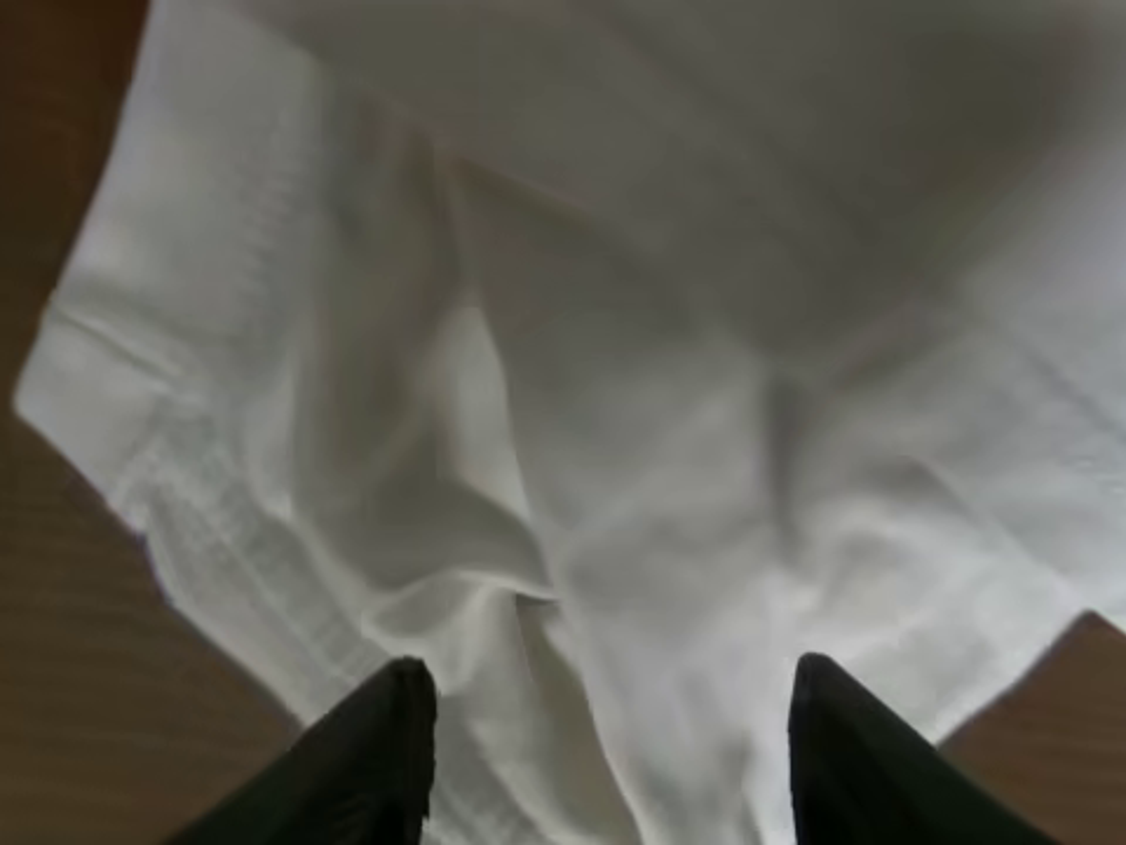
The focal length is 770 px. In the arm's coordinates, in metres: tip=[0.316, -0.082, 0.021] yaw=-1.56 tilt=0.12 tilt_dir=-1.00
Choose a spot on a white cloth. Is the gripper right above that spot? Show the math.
White cloth: pixel (646, 348)
Going straight down, the gripper lands at: (575, 567)
Gap right in the picture ~ 0.011 m
Gap up in the picture ~ 0.035 m
Picture right, in the arm's axes = (cos(yaw), sin(yaw)) = (cos(-1.56), sin(-1.56)) = (0.011, -1.000)
Picture up, in the arm's axes = (-sin(yaw), cos(yaw)) = (1.000, 0.011)
Move = gap right * picture right + gap up * picture up = 0.011 * (0.011, -1.000) + 0.035 * (1.000, 0.011) = (0.035, -0.011) m
Goal = tip + move = (0.316, -0.082) + (0.035, -0.011) = (0.351, -0.093) m
Distance to move = sqrt(0.035**2 + (-0.011)**2) = 0.037 m
Lined up (within 0.02 m)? 0.037 >= 0.02, so no
